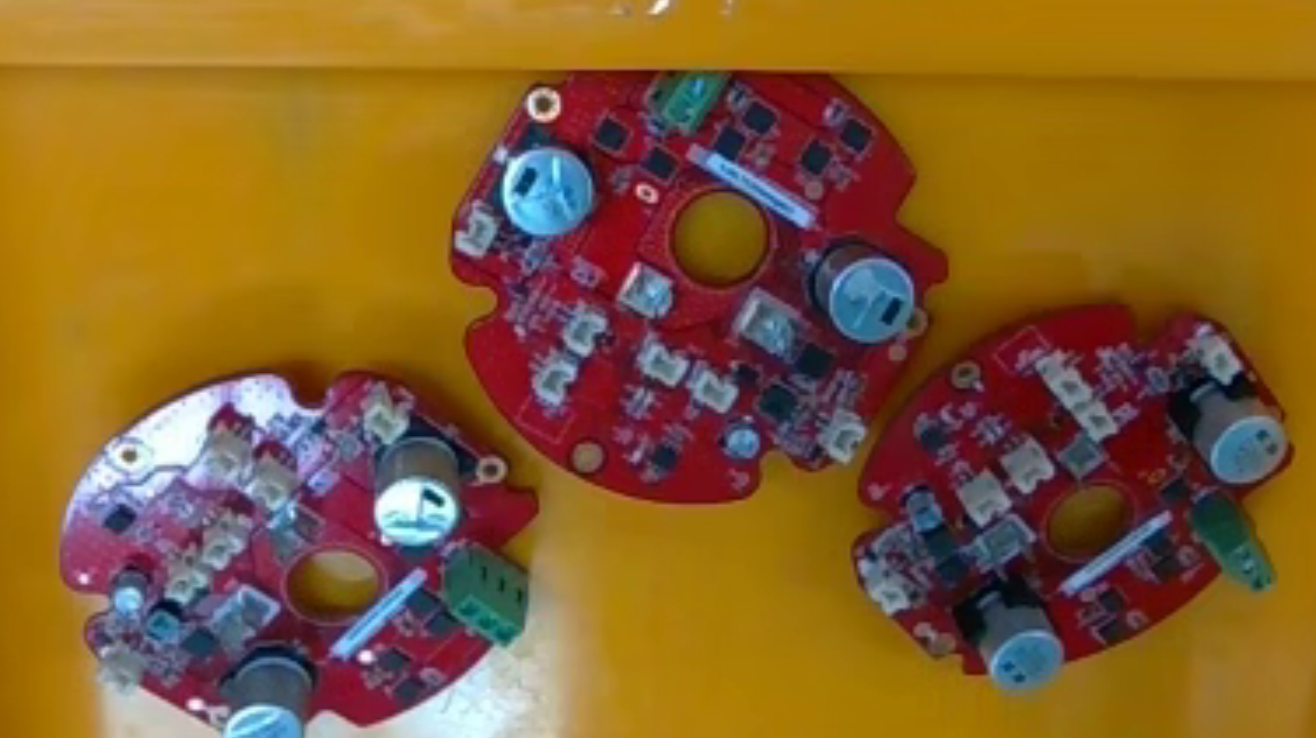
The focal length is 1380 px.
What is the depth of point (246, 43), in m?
0.192
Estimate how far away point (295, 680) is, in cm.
28.4
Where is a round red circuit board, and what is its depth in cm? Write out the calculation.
Position in the image: (204, 540)
Endpoints: (87, 630), (504, 476)
Span in pixels = sqrt((504 - 87)^2 + (630 - 476)^2) = 445 px
Actual span ≈ 9.1 cm
Distance from the camera = focal length * actual span / span in pixels = 1380 * 9.1 / 445 = 28.2 cm
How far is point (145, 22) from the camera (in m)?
0.190
